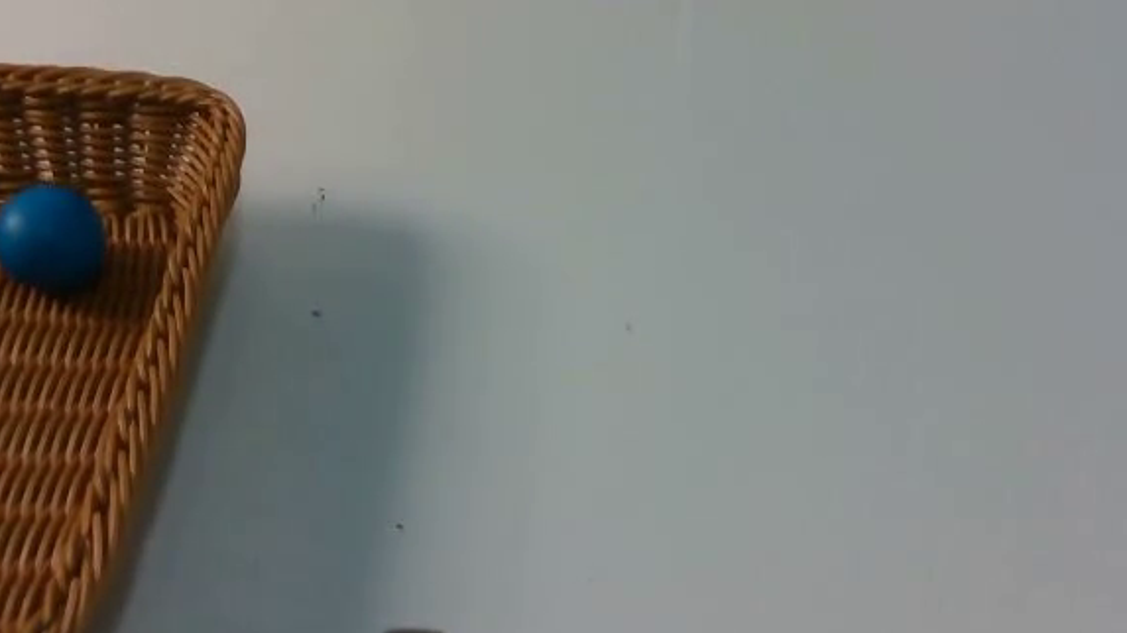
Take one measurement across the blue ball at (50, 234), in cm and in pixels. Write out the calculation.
Physical size ≈ 4.5 cm
Edges: (37, 288), (62, 187)
Size in the image = √((62 - 37)² + (288 - 187)²) = 104 px
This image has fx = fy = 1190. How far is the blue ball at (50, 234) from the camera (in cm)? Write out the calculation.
Depth = focal length · physical size / size in the image = 1190 · 4.5 / 104 = 51.5 cm
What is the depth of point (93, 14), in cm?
68.9
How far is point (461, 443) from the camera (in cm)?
49.3
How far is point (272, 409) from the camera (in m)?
0.502
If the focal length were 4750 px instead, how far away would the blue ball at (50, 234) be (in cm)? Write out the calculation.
Depth = focal length · physical size / size in the image = 4750 · 4.5 / 104 = 205.5 cm
